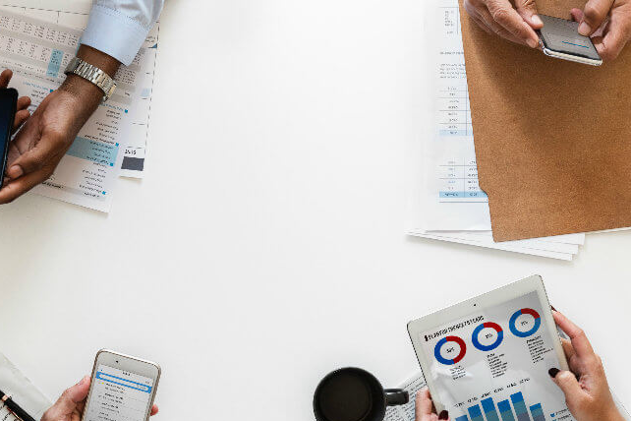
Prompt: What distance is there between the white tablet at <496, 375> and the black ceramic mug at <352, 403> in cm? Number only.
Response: 17.7

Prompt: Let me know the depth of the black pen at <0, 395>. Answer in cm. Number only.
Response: 96.6

